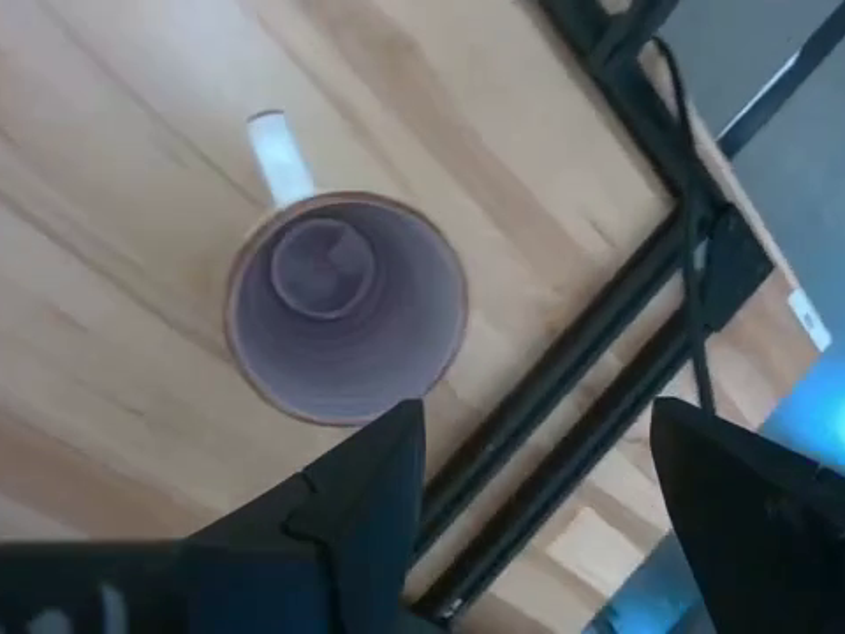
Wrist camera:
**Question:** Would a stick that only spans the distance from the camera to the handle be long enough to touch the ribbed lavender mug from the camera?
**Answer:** no

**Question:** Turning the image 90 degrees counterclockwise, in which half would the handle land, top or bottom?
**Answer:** bottom

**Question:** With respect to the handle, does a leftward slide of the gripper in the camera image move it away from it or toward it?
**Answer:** toward it

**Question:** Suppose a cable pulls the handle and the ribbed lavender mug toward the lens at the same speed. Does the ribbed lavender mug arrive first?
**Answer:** no

